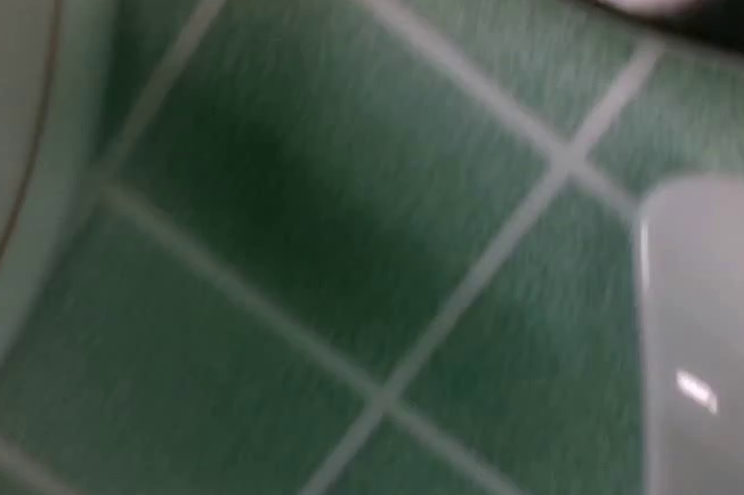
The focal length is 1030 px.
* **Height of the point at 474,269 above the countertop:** 0.0 centimeters
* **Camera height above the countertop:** 13.9 centimeters
